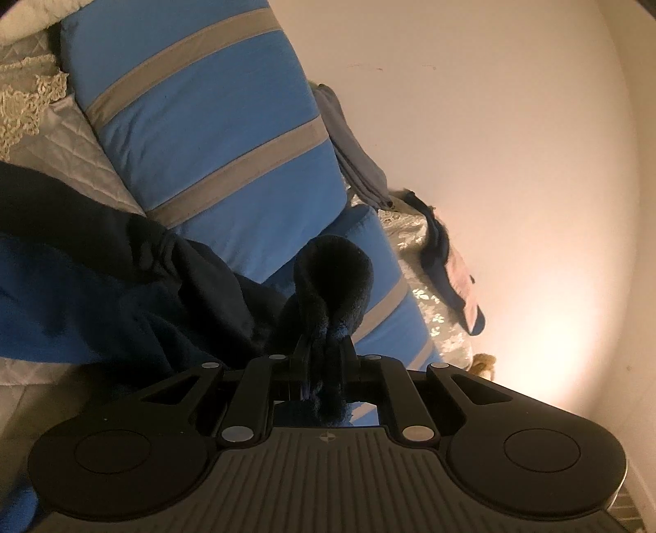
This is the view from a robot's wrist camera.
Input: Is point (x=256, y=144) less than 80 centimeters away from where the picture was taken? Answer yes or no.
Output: Yes.
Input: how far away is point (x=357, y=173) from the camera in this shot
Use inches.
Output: 23.2 inches.
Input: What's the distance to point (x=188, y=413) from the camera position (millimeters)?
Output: 63 millimeters.
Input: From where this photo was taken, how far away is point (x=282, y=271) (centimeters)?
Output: 49.8 centimeters.
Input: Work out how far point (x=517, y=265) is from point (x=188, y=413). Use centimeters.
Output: 112.3 centimeters.
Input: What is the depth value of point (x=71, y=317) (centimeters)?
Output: 18.6 centimeters.
